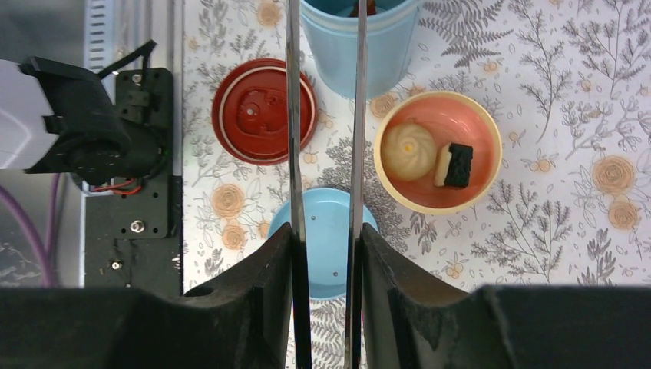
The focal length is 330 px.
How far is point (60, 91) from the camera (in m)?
0.252
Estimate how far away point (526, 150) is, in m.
0.342
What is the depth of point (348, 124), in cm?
36.6
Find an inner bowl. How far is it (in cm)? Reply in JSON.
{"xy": [457, 121], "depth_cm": 34.1}
